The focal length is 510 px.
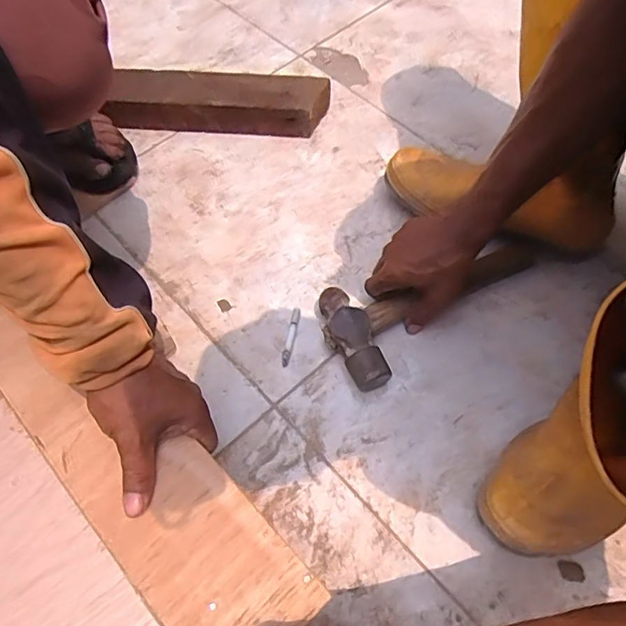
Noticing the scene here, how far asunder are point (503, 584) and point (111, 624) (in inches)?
12.96

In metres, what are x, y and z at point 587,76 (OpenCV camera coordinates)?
(0.195, -0.169, 0.386)

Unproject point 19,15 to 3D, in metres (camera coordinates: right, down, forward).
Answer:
(-0.167, -0.167, 0.291)

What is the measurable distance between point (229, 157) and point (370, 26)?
0.341 meters

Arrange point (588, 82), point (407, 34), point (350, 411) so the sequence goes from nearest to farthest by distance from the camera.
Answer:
1. point (588, 82)
2. point (350, 411)
3. point (407, 34)

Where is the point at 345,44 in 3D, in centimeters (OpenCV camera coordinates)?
(4.7, -41.4, 81.9)

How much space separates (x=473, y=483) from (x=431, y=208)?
300mm

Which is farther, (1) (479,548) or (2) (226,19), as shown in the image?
(2) (226,19)

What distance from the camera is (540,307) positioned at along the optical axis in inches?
23.14

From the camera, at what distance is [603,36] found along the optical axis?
366 mm

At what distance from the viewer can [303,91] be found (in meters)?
0.683

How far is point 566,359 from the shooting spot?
55.1 cm

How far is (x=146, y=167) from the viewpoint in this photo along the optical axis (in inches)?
27.64

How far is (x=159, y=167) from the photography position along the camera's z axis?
0.700m

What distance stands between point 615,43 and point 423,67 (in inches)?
18.03

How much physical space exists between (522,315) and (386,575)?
0.315 metres

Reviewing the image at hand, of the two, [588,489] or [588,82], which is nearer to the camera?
[588,82]

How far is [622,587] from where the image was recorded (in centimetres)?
45.2

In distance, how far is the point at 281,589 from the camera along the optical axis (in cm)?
34.0

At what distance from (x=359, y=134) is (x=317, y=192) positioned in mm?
117

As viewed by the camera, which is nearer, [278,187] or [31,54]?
[31,54]

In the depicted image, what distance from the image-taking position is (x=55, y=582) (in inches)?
13.54

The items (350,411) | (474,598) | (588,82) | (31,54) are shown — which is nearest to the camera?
(31,54)
